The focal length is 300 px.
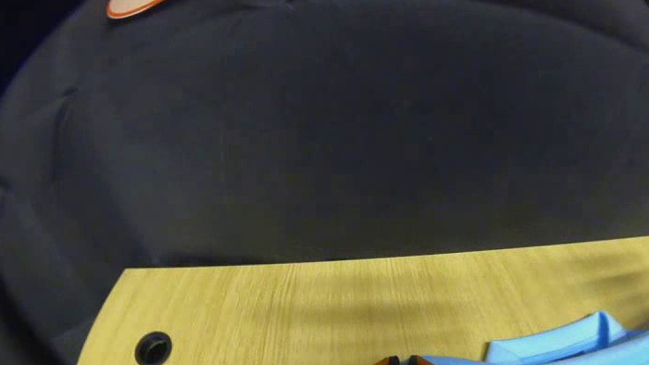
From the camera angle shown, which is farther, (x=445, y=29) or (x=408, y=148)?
(x=408, y=148)

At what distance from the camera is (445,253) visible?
0.326 meters

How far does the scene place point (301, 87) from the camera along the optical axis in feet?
0.743

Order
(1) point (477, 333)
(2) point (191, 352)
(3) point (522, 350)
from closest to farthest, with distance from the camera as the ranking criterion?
(3) point (522, 350) → (1) point (477, 333) → (2) point (191, 352)

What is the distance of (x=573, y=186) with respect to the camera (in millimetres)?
245

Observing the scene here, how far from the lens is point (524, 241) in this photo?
0.305 meters

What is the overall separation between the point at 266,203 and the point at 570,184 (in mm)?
331

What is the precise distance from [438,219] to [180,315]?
0.338m

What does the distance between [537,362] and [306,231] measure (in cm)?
28.0

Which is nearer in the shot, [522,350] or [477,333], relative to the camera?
[522,350]

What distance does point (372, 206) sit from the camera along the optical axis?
0.292 m

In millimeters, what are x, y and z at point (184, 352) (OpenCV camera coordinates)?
(-171, 190, 251)

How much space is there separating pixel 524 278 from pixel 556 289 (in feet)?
0.148

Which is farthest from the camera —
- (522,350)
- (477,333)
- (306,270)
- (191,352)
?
(306,270)

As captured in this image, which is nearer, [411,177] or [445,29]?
[445,29]

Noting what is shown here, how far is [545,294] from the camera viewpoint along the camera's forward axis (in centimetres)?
24.1

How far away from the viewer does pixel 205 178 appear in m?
0.284

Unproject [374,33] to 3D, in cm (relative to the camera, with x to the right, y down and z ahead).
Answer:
(2.7, -12.9, 19.6)

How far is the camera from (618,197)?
0.241m

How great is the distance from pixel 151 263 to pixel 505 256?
50.5 centimetres

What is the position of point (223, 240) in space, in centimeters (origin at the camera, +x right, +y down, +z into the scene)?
(-12.5, 7.1, 34.0)

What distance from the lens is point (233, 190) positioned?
0.293m
